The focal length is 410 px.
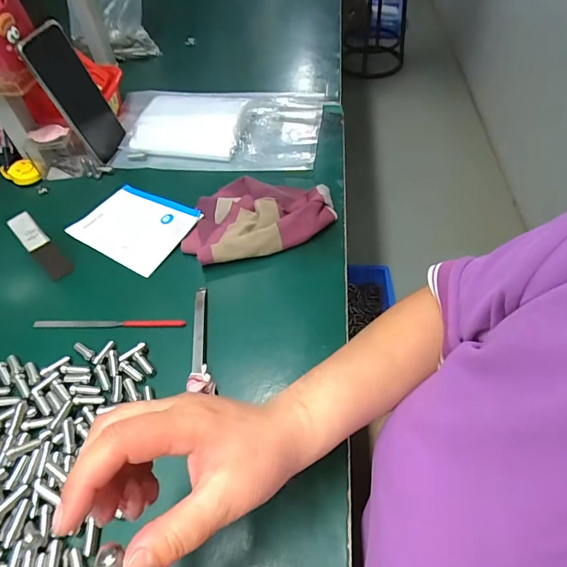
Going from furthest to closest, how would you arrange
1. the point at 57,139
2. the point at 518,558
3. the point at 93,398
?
the point at 57,139, the point at 93,398, the point at 518,558

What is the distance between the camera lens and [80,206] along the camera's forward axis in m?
0.56

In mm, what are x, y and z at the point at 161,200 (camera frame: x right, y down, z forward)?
(-158, -107, 530)

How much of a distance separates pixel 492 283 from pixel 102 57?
0.85 m

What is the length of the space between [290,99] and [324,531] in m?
0.59

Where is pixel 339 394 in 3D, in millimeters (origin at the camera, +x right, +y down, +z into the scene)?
(37, 73, 272)

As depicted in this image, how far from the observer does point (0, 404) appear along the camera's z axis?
369mm

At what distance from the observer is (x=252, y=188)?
20.12 inches

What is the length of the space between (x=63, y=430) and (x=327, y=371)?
228mm

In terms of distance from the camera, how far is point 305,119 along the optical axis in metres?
0.62

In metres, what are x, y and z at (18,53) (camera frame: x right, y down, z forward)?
(-0.311, -0.270, 0.482)

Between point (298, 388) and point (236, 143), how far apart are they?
398 mm

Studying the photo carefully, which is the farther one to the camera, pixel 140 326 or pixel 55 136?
pixel 55 136

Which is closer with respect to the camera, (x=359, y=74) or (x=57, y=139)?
(x=57, y=139)

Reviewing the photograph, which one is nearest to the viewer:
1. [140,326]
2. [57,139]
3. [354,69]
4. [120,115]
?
[140,326]

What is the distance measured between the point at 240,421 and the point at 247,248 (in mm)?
248

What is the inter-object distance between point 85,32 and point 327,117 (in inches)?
20.14

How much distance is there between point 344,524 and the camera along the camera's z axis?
29.7 cm

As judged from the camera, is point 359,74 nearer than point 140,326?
No

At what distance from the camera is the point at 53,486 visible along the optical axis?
0.32 m

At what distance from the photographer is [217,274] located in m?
0.45

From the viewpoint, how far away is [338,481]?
12.25 inches

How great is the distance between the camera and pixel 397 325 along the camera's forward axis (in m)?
0.33
